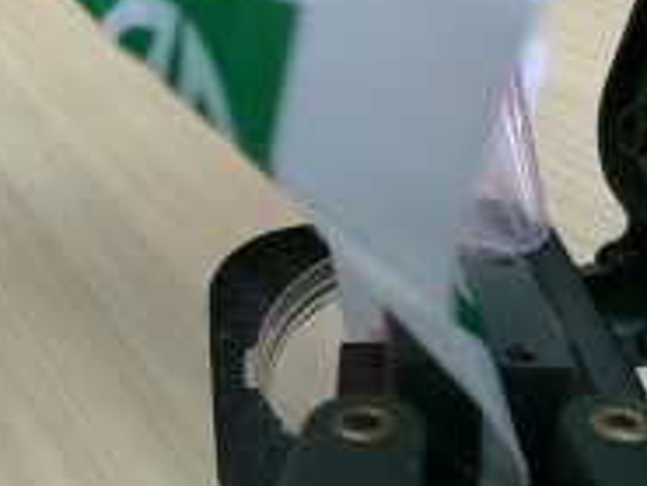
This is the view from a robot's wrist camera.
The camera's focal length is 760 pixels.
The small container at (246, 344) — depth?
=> Approximately 145 mm
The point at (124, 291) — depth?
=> Approximately 277 mm
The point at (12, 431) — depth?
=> Approximately 237 mm
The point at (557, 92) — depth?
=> Approximately 345 mm
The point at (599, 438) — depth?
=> Approximately 69 mm
